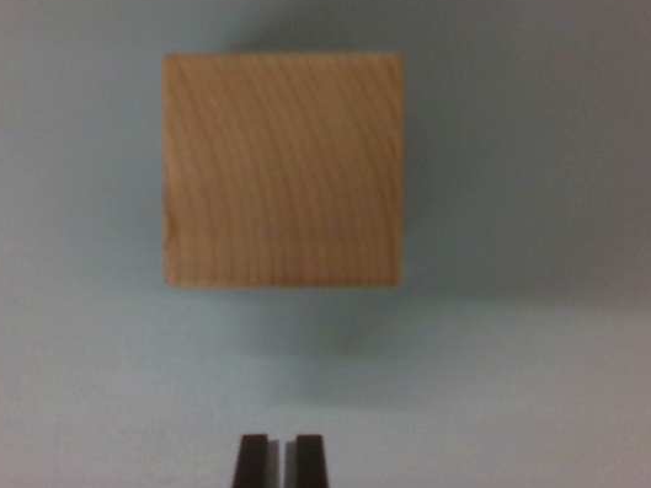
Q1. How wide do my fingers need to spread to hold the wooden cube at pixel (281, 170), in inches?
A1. About 1.7 in.

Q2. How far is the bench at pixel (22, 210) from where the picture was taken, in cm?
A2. It's about 18.2 cm away.

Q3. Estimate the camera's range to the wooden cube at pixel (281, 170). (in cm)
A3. I'd estimate 13.7 cm.

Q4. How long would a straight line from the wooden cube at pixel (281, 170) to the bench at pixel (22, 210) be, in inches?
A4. It comes to 3.1 in.

